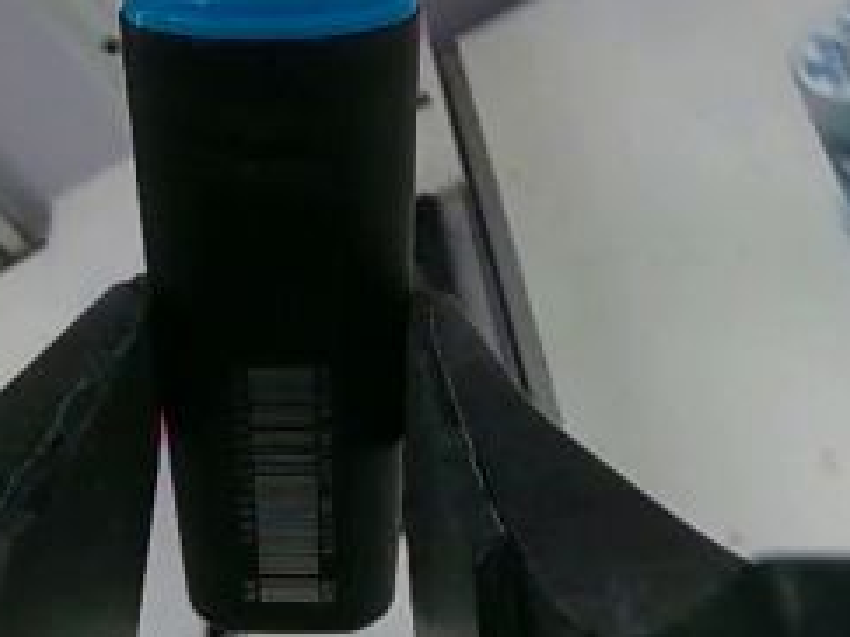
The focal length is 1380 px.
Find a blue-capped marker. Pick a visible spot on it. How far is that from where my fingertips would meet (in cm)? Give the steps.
Where the fingertips would meet: pixel (280, 321), depth ≈ 14.9 cm
Blue-capped marker: pixel (271, 40), depth ≈ 12.1 cm
Ahead = object depth - fingertip depth = 12.1 - 14.9 = -2.8 cm
Right of the fingertips ≈ 0.0 cm
Down from the fingertips ≈ -2.8 cm
Total distance = √(ahead² + right² + down²) = √((-2.8)² + 0.0² + (-2.8)²) = 4.0 cm
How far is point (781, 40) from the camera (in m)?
0.638
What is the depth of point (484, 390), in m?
0.110
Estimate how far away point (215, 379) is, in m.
0.139
